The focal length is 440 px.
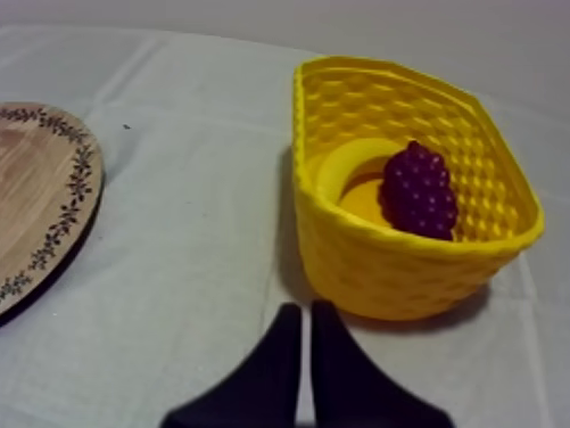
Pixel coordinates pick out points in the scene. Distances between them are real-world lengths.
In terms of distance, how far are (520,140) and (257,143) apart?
359 mm

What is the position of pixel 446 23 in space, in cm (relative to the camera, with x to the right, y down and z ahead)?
(22.6, -27.4, 56.0)

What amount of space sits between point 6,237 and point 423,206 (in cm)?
34.9

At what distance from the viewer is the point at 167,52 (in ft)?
1.836

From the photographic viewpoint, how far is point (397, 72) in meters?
0.388

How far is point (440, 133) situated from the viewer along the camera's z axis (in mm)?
407

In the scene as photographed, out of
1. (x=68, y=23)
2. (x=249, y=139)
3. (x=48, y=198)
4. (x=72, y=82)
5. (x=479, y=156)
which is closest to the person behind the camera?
(x=48, y=198)

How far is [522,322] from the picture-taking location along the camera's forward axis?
1.062 ft

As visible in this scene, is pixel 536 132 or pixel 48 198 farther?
pixel 536 132

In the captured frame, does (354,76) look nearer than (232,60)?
Yes

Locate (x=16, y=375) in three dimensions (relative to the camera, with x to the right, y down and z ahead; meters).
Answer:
(-0.181, 0.105, 0.241)

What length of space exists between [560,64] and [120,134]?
62.9 cm

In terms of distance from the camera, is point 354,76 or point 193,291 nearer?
point 193,291

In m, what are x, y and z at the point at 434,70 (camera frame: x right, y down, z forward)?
(0.218, -0.215, 0.605)

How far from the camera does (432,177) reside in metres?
0.369

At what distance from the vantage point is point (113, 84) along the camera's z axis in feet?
1.608

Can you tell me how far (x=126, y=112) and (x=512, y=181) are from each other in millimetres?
388

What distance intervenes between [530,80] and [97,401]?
69.1cm

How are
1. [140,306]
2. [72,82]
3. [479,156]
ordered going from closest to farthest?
[140,306]
[479,156]
[72,82]

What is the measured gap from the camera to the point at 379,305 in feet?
0.934

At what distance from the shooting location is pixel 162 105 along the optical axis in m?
0.468

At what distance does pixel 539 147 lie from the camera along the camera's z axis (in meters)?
0.533

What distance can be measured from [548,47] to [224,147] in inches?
20.06
